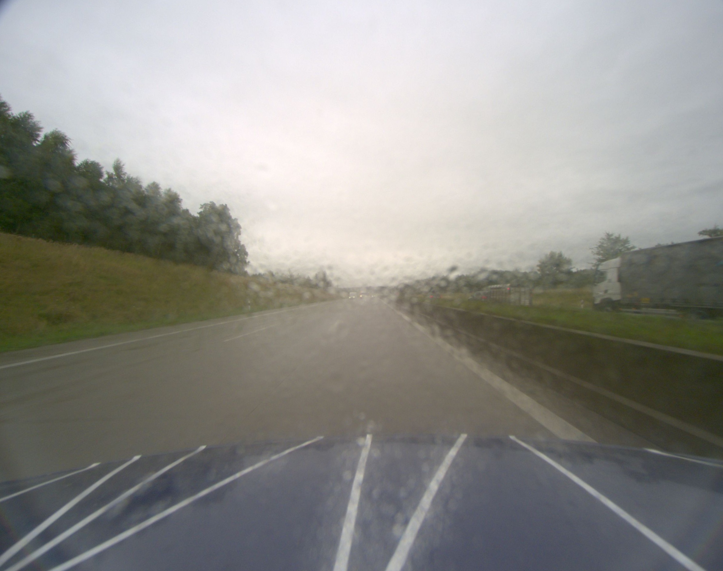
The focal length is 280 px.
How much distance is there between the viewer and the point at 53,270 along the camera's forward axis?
19820mm

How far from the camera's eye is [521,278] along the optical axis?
78.2 meters

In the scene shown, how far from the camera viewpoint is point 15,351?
9.76 metres

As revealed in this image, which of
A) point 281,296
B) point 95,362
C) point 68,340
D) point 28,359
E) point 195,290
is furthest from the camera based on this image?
point 281,296

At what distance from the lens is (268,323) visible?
17206 mm

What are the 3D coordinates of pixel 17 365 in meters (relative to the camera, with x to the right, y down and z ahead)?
(-9.45, 2.21, 7.91)

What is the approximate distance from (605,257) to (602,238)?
3.49 metres

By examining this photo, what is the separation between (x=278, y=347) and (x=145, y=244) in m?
45.0

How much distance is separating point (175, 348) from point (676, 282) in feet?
73.3

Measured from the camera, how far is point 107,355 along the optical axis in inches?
345

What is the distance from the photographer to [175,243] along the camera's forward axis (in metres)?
46.8

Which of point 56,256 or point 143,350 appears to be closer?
point 143,350

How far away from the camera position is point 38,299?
601 inches

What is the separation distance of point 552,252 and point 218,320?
70.2 m

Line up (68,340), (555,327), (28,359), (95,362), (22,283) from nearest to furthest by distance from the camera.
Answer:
1. (555,327)
2. (95,362)
3. (28,359)
4. (68,340)
5. (22,283)

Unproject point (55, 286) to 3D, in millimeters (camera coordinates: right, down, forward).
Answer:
(-18388, 88, 17399)

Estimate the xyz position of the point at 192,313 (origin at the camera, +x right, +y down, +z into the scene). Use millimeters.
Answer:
(-14212, 2396, 23865)

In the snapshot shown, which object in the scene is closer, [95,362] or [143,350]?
[95,362]

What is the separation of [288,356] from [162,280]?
85.3 ft

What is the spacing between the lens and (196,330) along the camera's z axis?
14.6m

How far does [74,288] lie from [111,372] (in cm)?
1750

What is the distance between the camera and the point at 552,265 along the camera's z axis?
61944 mm

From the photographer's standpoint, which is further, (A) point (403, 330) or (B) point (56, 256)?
(B) point (56, 256)
